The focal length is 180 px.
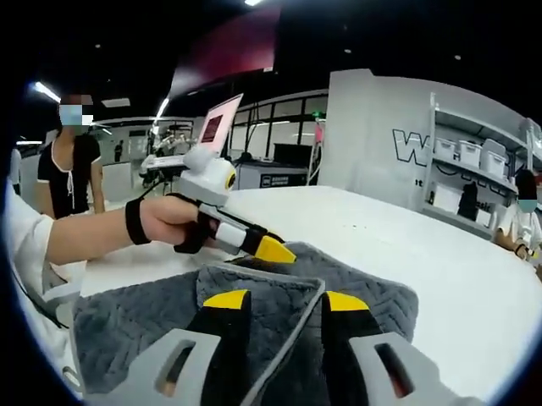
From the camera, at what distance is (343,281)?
198mm

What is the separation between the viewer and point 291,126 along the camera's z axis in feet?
12.95

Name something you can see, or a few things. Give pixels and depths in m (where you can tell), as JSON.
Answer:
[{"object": "grey towel", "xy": [279, 296]}, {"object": "raised gray towel", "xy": [356, 288], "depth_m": 0.183}]

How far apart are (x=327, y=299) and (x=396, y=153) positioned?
281.1 centimetres

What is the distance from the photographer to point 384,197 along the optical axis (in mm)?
1026

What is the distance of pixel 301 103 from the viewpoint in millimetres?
3656

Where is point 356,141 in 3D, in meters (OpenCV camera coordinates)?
(1.126, -1.039, 2.349)

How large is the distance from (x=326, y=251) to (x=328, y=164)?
259.8 cm

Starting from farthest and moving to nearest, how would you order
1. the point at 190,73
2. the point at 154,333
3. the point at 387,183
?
the point at 387,183
the point at 190,73
the point at 154,333

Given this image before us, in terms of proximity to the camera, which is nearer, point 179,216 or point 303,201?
point 179,216

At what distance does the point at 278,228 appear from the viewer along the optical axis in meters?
0.40

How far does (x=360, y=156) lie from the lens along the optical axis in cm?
236.3

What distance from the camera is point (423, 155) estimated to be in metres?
1.86

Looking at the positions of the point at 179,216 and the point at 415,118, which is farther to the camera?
the point at 415,118

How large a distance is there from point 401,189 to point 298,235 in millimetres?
942

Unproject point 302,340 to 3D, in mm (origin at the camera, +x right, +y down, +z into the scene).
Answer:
(19, 115, 129)

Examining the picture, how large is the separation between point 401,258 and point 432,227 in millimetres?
468

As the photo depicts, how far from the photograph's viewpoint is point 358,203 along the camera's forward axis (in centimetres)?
78.0
